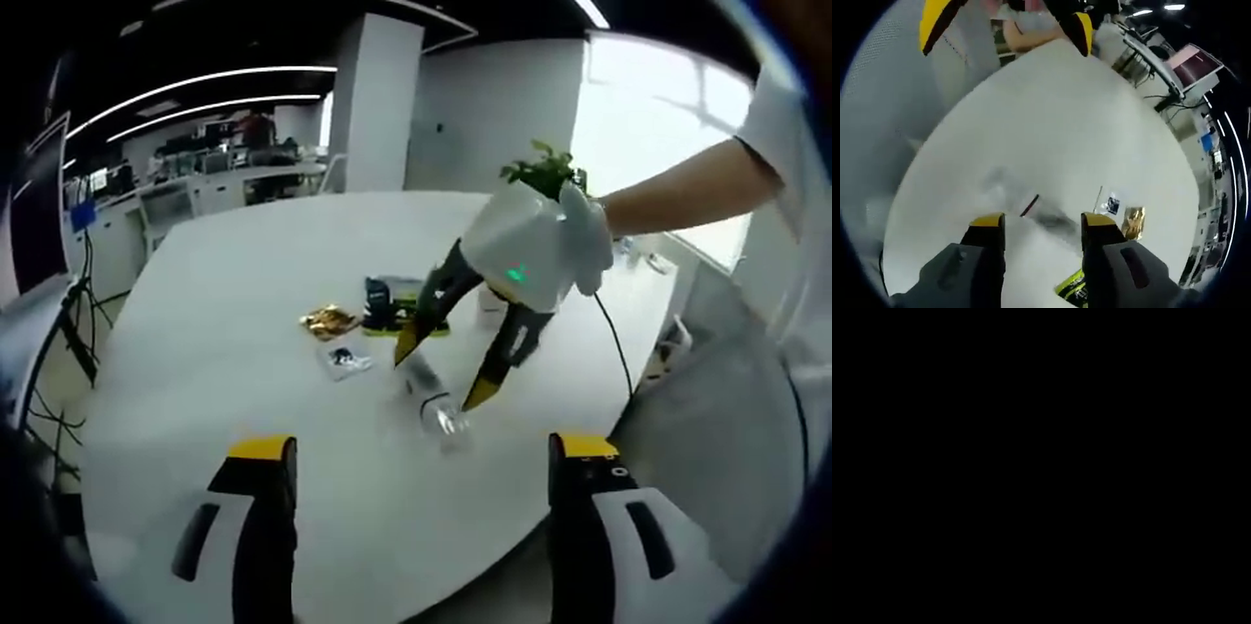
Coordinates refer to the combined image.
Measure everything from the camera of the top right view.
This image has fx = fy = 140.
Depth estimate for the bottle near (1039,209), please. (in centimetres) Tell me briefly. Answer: Looks like 14.4 cm.
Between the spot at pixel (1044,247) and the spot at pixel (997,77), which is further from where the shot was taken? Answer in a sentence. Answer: The spot at pixel (997,77), it's more distant.
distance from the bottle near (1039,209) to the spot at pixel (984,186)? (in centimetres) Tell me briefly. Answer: Approximately 6.6 cm.
